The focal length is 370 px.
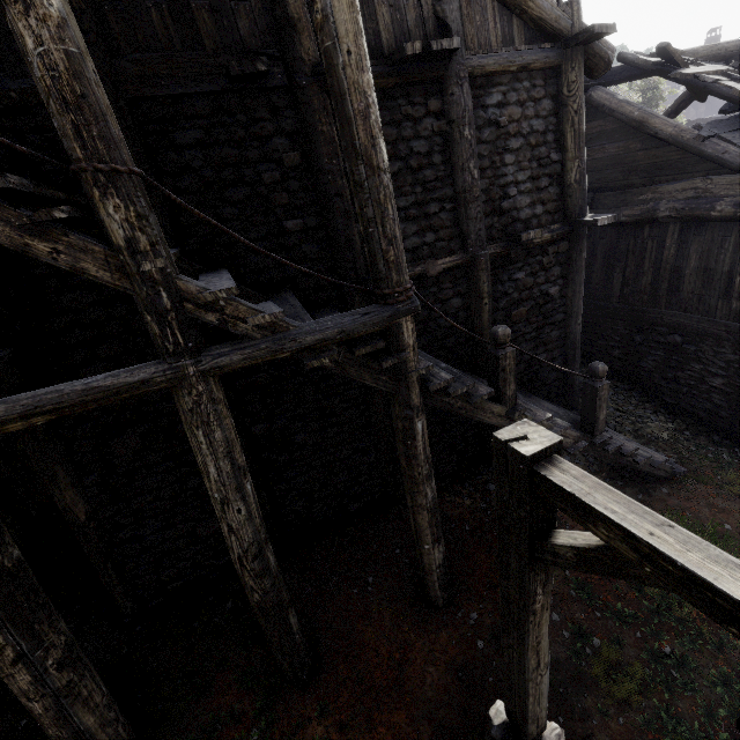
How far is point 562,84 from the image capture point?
6496mm

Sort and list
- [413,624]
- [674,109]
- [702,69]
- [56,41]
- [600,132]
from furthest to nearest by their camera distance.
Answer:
[674,109] > [600,132] > [702,69] > [413,624] > [56,41]

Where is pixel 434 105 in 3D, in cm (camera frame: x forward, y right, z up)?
(583, 101, 416)

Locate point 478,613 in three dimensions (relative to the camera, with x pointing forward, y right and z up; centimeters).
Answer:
(600, 175, -395)

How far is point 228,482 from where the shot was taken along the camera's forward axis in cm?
402

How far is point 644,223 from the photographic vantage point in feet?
29.9

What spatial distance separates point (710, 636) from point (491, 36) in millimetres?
9554

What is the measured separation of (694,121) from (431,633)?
1638 inches

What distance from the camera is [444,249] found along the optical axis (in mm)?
6637

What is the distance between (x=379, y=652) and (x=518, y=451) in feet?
17.1

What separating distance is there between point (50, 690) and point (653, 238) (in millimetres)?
13240

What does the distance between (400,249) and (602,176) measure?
9246mm

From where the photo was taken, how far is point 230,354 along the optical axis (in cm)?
367

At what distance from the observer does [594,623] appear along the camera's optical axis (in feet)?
18.5

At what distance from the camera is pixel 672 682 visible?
484cm

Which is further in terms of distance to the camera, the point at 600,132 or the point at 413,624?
the point at 600,132

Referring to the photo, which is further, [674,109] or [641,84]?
[641,84]

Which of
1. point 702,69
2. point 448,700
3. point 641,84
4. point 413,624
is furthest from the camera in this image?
point 641,84

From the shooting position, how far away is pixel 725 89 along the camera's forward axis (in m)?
7.73

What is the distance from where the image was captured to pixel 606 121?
30.8 ft

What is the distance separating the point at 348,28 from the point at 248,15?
8.23ft

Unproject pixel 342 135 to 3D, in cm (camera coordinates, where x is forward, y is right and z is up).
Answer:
(360, -26, 228)

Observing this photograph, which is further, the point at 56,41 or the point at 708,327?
the point at 708,327
